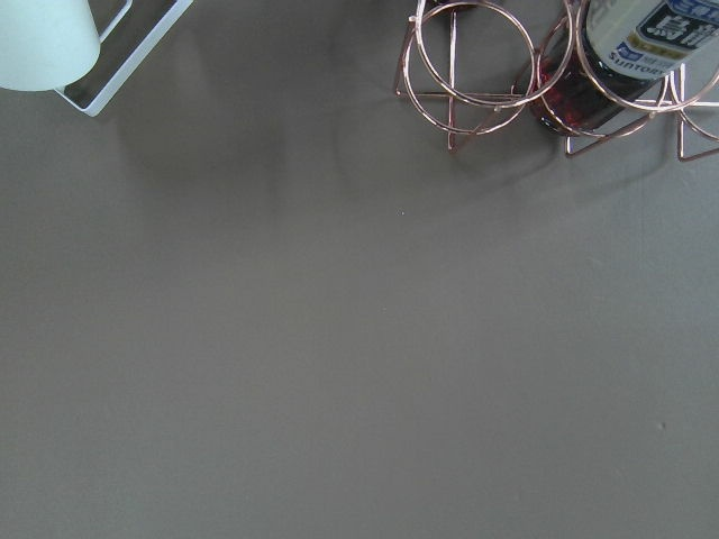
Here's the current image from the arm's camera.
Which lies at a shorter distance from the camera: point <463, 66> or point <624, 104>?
point <624, 104>

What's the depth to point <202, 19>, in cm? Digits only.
39.0

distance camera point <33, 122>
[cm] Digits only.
38.6

